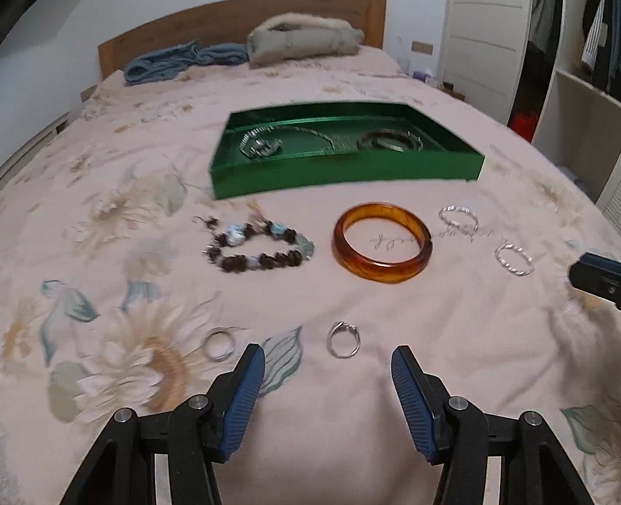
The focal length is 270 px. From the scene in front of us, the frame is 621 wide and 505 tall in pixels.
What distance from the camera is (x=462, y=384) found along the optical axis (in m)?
0.12

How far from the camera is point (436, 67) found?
4.905ft

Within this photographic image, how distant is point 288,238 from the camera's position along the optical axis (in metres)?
0.20

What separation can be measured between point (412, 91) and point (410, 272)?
2.493ft

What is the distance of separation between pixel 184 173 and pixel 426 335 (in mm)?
300

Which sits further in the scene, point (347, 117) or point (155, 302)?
point (347, 117)

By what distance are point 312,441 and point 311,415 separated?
0.01 m

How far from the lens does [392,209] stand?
21.7 centimetres

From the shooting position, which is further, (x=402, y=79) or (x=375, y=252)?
(x=402, y=79)

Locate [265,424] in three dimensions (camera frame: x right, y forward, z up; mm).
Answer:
(-23, 111, -83)

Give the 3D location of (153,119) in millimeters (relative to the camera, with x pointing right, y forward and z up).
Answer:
(-396, 535, 341)

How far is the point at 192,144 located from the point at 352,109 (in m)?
0.26

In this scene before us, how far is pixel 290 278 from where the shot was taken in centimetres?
17.7

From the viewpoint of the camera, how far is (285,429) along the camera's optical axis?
0.359 feet

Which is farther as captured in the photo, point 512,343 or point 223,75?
point 223,75

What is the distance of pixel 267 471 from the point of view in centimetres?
9.4

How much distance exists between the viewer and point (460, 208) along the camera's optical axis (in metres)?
0.23
